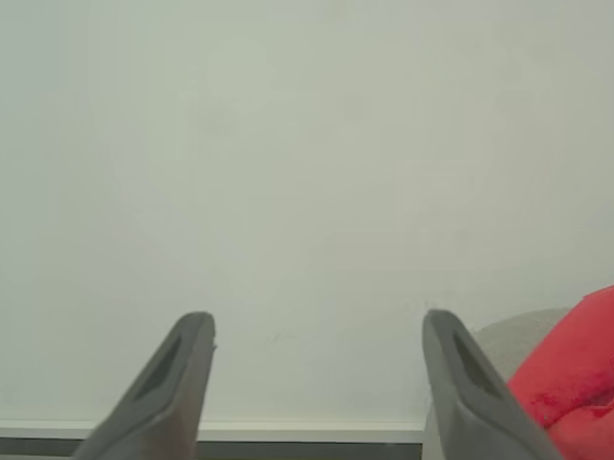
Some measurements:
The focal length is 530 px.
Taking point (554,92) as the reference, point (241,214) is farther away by 9 cm.
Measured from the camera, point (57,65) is 56 cm away.
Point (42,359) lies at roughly 71 cm from the camera.
